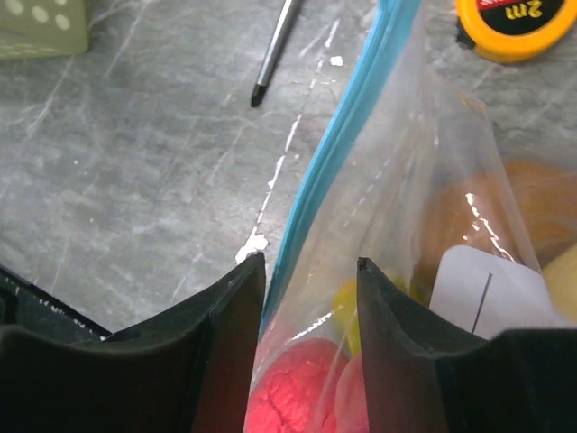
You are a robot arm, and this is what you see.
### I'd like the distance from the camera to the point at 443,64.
Roughly 8.1 in

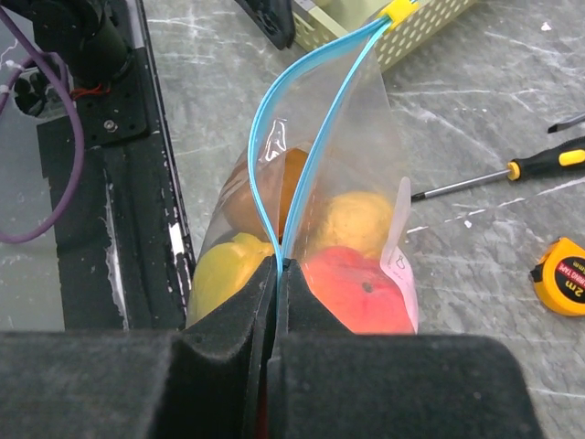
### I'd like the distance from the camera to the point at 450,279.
Roughly 13.9 in

